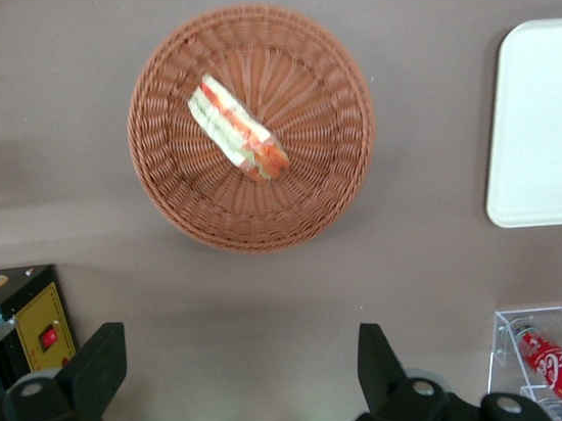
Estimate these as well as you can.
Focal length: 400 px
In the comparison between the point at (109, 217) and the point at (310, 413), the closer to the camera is the point at (109, 217).
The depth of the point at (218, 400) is 647 mm.
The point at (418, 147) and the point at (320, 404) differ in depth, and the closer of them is the point at (418, 147).
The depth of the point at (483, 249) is 576 mm.
